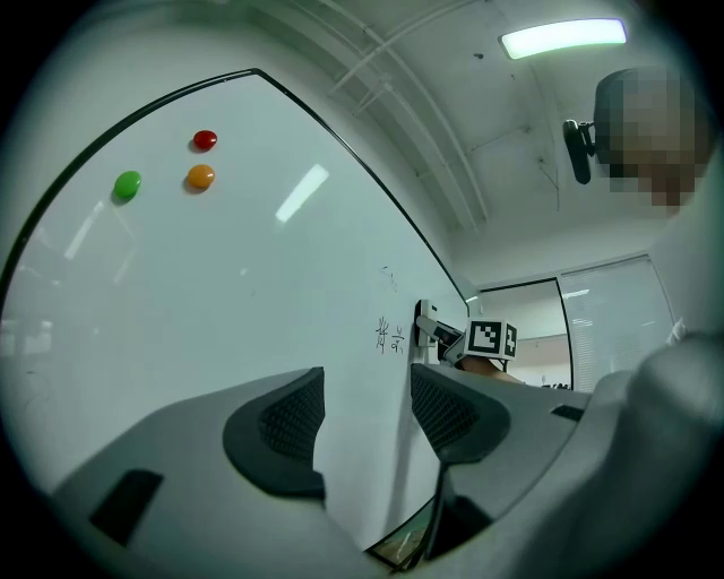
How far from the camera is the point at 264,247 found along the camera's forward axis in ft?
0.568

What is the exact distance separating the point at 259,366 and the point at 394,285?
271mm

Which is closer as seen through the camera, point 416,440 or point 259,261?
point 259,261

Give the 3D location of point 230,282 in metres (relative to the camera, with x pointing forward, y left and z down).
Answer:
(0.142, 0.133, -0.002)

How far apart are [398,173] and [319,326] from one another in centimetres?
181.9

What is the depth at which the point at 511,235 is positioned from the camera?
180.0 cm

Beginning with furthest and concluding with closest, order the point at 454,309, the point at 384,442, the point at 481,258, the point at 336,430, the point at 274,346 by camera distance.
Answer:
the point at 481,258
the point at 454,309
the point at 384,442
the point at 336,430
the point at 274,346

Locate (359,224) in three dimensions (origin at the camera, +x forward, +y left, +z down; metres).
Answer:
(0.300, 0.012, -0.110)

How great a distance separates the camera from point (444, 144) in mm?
1507

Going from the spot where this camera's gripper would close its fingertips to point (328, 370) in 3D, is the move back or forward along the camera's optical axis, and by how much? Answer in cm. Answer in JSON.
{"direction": "forward", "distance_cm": 9.3}

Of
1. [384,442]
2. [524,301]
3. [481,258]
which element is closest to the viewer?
[384,442]

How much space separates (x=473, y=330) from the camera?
0.262 metres

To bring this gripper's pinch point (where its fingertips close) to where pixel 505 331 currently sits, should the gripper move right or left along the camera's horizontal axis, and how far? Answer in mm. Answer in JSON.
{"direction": "right", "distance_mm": 214}

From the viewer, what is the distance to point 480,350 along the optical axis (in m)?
0.241

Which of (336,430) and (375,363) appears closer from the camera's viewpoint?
(336,430)

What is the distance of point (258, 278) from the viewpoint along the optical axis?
164mm

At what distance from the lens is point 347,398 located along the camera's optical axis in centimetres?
21.4

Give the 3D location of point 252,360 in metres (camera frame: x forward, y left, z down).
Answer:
(0.144, 0.112, 0.075)

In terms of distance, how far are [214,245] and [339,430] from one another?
0.891ft

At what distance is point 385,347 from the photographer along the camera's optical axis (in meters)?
0.291

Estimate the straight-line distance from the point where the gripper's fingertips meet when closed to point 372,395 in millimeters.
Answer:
188

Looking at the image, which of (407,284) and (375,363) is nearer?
(375,363)

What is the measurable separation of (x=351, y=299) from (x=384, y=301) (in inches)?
3.17

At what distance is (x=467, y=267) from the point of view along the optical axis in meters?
2.078

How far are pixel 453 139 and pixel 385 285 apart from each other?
2016mm

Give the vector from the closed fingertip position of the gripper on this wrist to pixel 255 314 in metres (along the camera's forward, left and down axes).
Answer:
(0.045, 0.121, -0.022)

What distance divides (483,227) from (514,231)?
43.1 cm
